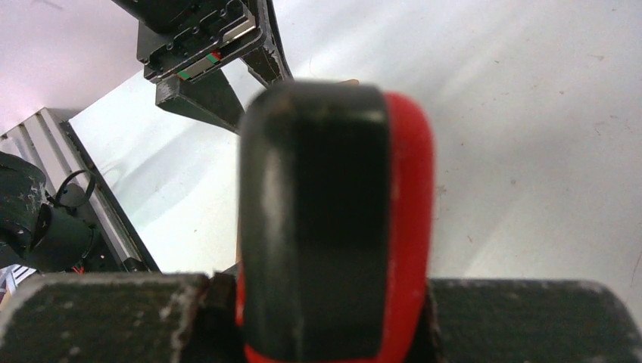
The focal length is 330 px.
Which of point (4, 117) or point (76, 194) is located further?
point (4, 117)

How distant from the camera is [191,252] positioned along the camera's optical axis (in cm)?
35.5

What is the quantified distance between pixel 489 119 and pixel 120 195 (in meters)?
0.459

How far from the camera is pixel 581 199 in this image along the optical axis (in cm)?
30.5

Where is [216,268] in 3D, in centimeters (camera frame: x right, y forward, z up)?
(-11.2, 34.1, -9.0)

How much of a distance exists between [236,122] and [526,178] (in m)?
0.285

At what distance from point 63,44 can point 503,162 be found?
0.651m

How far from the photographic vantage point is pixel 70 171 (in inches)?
17.89

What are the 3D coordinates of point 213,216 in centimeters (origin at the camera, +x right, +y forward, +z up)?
(-12.6, 37.3, -4.0)

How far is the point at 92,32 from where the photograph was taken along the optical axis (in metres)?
0.522

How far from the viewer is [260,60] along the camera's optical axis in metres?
0.199

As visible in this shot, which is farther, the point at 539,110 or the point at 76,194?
the point at 76,194

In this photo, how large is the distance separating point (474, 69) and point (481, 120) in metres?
0.082

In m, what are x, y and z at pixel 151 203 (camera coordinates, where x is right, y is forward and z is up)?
(-0.213, 0.399, -0.027)

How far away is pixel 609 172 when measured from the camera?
1.025 ft

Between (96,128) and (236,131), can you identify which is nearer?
(236,131)

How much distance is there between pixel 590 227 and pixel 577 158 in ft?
0.246

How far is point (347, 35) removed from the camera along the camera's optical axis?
0.487 m

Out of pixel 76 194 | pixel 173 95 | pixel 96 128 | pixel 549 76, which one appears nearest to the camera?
pixel 173 95

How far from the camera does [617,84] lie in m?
0.359

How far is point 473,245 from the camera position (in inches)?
11.92

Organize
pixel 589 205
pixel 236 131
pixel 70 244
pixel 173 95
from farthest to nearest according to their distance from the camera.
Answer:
pixel 70 244 → pixel 589 205 → pixel 236 131 → pixel 173 95

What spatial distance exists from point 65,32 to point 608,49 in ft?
2.472
